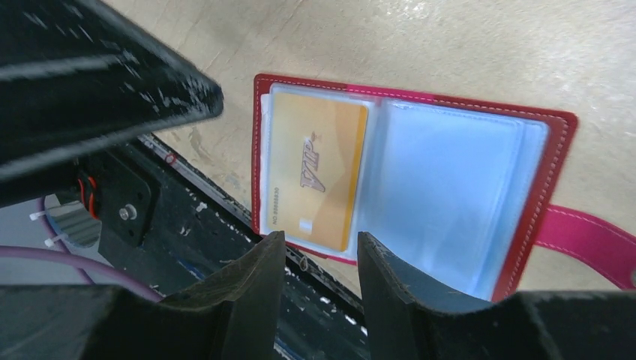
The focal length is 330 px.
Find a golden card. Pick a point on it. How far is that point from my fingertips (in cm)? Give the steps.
Where the fingertips would meet: at (319, 242), depth ≈ 14.8 cm
Golden card: at (319, 125), depth ≈ 17.5 cm
Forward = object depth − fingertip depth = 17.5 − 14.8 = 2.7 cm
Right of the fingertips ≈ -0.1 cm
Down from the fingertips ≈ -5.8 cm
Distance = √(forward² + right² + down²) = √(2.7² + (-0.1)² + (-5.8)²) = 6.4 cm
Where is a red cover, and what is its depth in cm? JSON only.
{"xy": [559, 120], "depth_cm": 13.2}
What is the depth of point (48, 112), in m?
0.087
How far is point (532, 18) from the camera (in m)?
0.130
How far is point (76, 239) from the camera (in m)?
0.316
